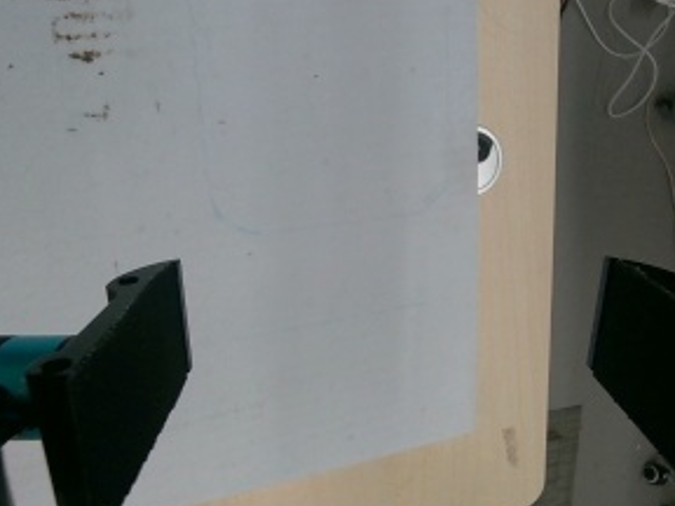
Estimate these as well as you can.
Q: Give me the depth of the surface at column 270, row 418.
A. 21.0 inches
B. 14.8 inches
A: B.
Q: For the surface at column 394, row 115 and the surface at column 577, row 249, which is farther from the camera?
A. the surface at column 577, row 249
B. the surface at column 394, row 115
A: A.
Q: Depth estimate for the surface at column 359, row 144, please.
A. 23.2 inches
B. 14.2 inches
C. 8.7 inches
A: B.
